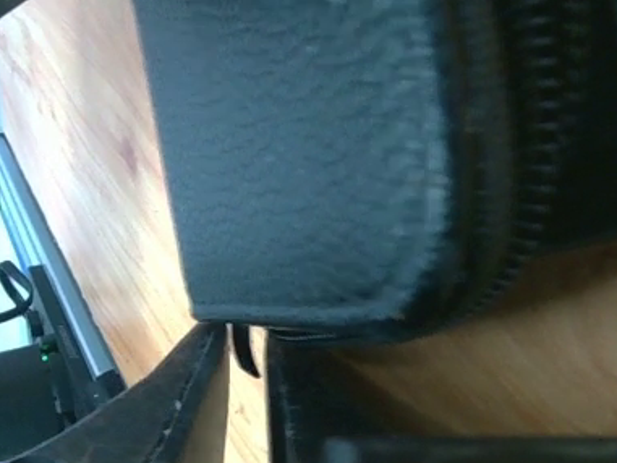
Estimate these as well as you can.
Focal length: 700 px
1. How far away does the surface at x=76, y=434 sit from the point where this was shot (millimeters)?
84
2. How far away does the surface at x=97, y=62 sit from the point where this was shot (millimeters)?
252
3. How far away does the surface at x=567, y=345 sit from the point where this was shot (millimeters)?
85
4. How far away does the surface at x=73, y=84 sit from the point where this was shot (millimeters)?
294
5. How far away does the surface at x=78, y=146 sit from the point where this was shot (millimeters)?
306
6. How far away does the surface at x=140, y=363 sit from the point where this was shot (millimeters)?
273
